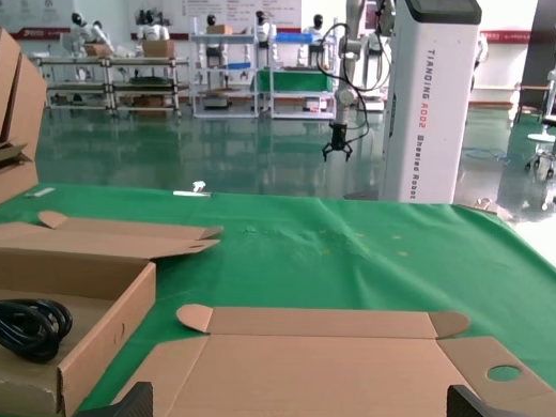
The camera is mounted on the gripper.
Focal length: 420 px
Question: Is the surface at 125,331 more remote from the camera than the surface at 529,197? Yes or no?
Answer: no

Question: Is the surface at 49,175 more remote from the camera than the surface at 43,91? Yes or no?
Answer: yes

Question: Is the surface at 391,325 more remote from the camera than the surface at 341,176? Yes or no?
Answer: no

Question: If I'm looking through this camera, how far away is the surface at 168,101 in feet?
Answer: About 19 ft.

